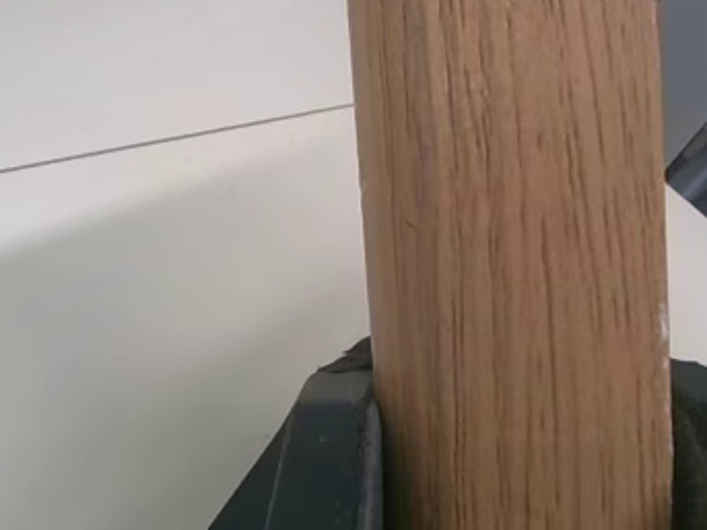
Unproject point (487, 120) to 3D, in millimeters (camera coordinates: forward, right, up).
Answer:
(76, 13, 14)

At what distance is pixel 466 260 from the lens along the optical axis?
0.075 metres

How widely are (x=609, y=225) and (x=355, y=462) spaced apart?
3.2 centimetres

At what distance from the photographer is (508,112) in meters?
0.076

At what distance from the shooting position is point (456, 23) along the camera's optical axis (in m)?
0.077

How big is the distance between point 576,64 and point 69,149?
11.31 inches

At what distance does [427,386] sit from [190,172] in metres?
0.295

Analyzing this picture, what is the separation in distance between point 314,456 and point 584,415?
2.5 centimetres

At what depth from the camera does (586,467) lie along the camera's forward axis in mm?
72

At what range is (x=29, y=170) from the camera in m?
0.311

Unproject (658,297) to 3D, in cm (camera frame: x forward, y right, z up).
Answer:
(7.5, 2.9, -0.3)

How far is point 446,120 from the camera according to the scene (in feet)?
0.250

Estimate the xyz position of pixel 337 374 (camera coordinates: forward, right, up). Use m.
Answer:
(0.092, -0.002, -0.012)

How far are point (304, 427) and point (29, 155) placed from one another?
0.886ft

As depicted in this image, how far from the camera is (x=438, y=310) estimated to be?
7.5 centimetres

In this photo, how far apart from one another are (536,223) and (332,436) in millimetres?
28

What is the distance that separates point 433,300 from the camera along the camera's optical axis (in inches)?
2.96

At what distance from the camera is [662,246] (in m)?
0.076
